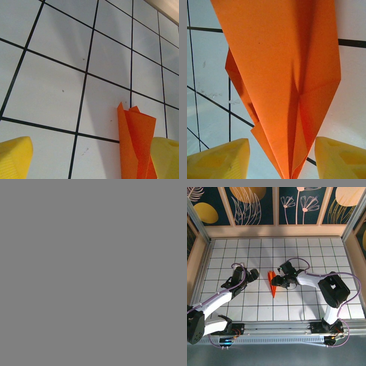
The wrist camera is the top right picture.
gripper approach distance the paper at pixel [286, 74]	2.8 centimetres
